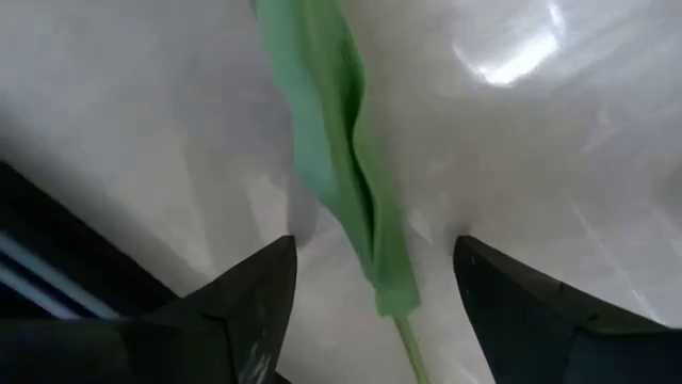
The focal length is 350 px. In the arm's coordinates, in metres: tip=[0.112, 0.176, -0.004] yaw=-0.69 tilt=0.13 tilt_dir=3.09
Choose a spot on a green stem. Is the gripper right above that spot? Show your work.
Green stem: at (403, 326)
Going straight down, the gripper lands at: (378, 251)
Gap right in the picture ≈ 0.011 m
Gap up in the picture ≈ -0.036 m
Picture right, in the arm's axes = (cos(yaw), sin(yaw)) = (cos(-0.69), sin(-0.69)) = (0.771, -0.637)
Picture up, in the arm's axes = (-sin(yaw), cos(yaw)) = (0.637, 0.771)
Move = gap right × picture right + gap up × picture up = 0.011 × (0.771, -0.637) + (-0.036) × (0.637, 0.771) = (-0.014, -0.035) m
Goal = tip + move = (0.112, 0.176) + (-0.014, -0.035) = (0.098, 0.141) m
Distance to move = √((-0.014)² + (-0.035)²) = 0.038 m
Lined up (within 0.02 m)? 0.038 ≥ 0.02, so no
